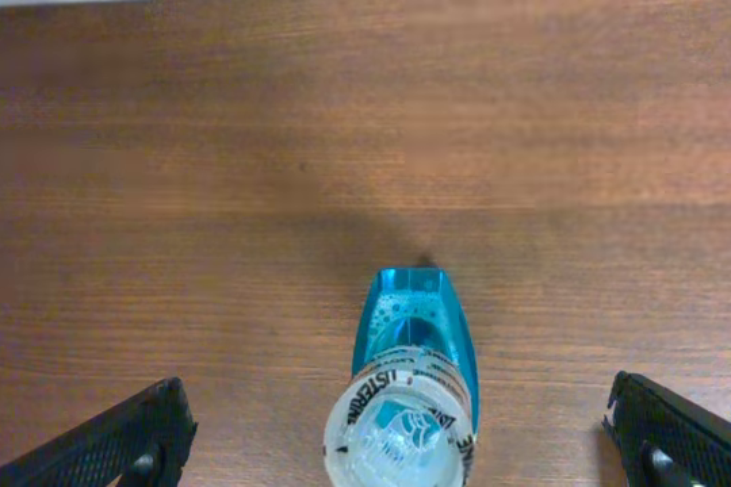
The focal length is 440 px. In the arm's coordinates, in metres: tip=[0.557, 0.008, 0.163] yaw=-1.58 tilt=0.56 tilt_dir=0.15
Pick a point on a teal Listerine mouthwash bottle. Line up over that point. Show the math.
Teal Listerine mouthwash bottle: at (400, 434)
Spot straight below the gripper: (401, 399)
Offset right in the picture ≈ 0.000 m
Offset up in the picture ≈ -0.006 m
Picture right, in the arm's axes = (cos(yaw), sin(yaw)) = (cos(-1.58), sin(-1.58)) = (-0.009, -1.000)
Picture up, in the arm's axes = (-sin(yaw), cos(yaw)) = (1.000, -0.009)
Move = offset right × picture right + offset up × picture up = 0.000 × (-0.009, -1.000) + (-0.006) × (1.000, -0.009) = (-0.006, 0.000) m
New position = tip + move = (0.557, 0.008) + (-0.006, 0.000) = (0.551, 0.008) m
Distance to move = √((-0.006)² + 0.000²) = 0.006 m
Lined up before moving (within 0.02 m)? 0.006 < 0.02, so yes
